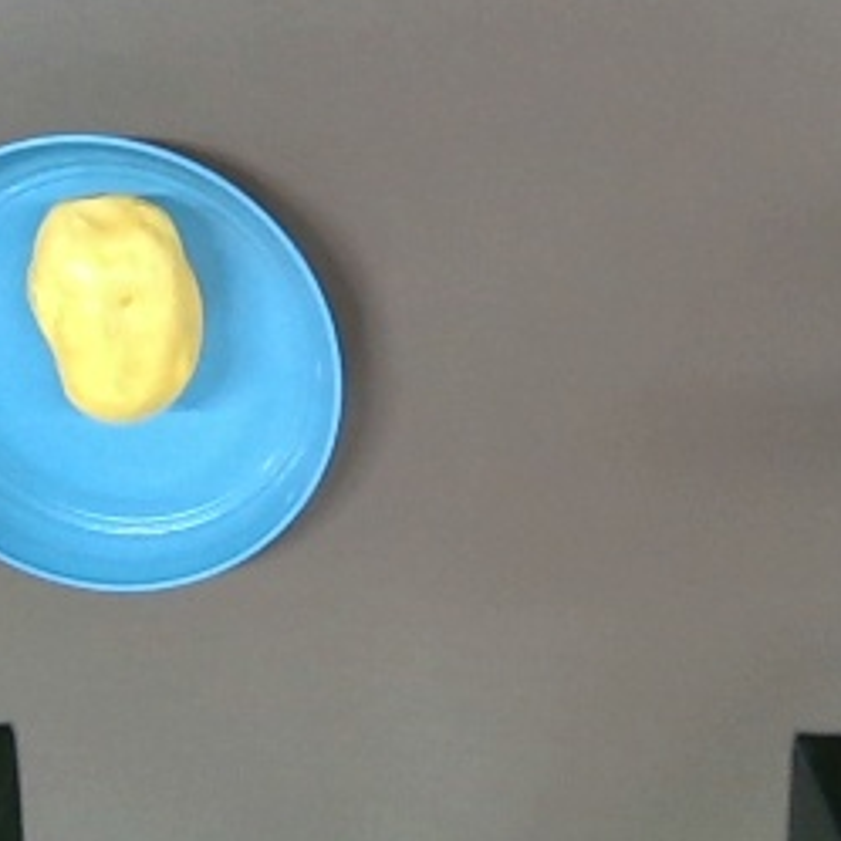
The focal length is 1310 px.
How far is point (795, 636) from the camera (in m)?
0.58
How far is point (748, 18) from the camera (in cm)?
50.9
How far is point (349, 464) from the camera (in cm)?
56.6
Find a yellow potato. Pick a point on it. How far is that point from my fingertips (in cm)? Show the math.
Where the fingertips would meet: at (419, 761), depth ≈ 16.4 cm
Yellow potato: at (116, 312), depth ≈ 49.3 cm
Forward = object depth - fingertip depth = 49.3 - 16.4 = 32.9 cm
Right of the fingertips ≈ -13.6 cm
Down from the fingertips ≈ -5.0 cm
Total distance = √(forward² + right² + down²) = √(32.9² + (-13.6)² + (-5.0)²) = 35.9 cm
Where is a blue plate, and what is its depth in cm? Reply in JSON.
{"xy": [244, 450], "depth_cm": 55.9}
